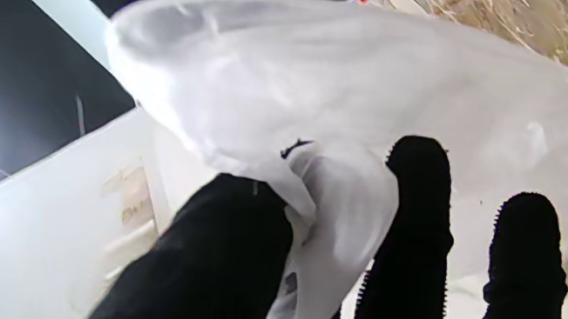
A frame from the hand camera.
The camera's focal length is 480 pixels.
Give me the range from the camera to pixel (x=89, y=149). 1460 mm
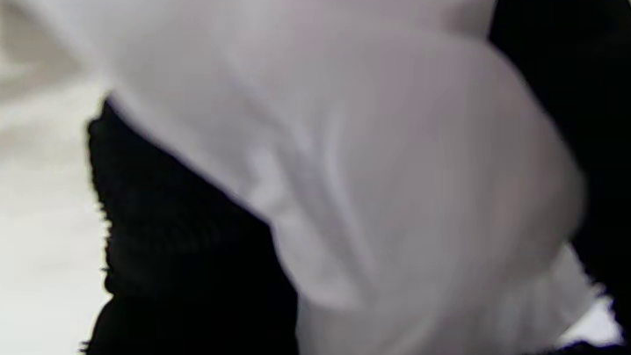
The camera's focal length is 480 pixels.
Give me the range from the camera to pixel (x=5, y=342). 338 mm
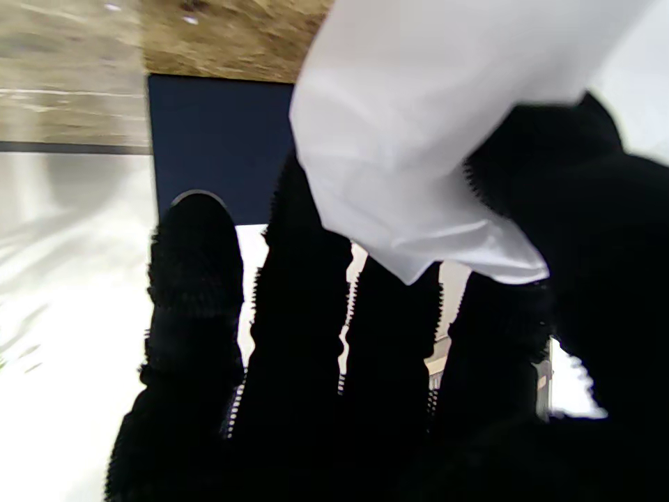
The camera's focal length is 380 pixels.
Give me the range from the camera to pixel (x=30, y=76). 194 mm
